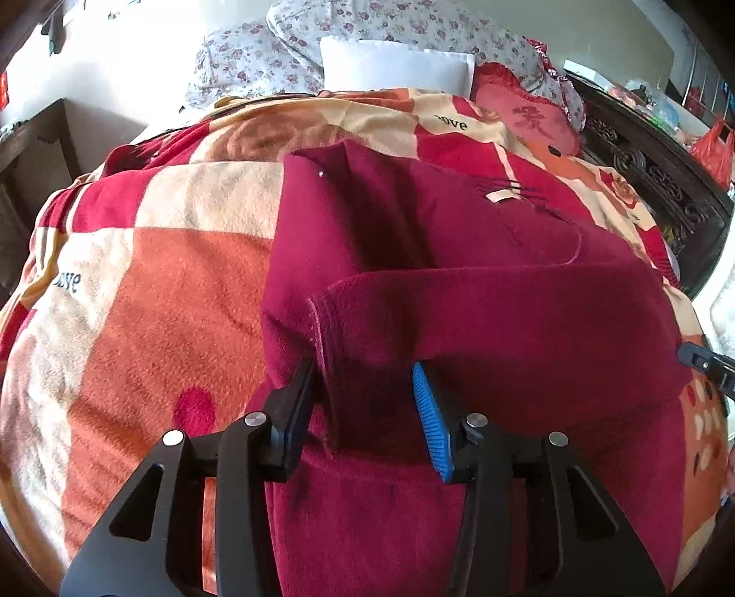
Which one's nearer, point (337, 356) or point (149, 146)?
Answer: Point (337, 356), by the look of it.
Checking: how far is point (199, 126) from my camera right now in inches? Round it.
Answer: Looks like 11 inches.
Depth-wise, point (454, 69) or point (161, 413): which comes first?
Answer: Looks like point (161, 413).
What's the z-distance of point (498, 92) from the camera in inches? Round it.
Answer: Its depth is about 23 inches.
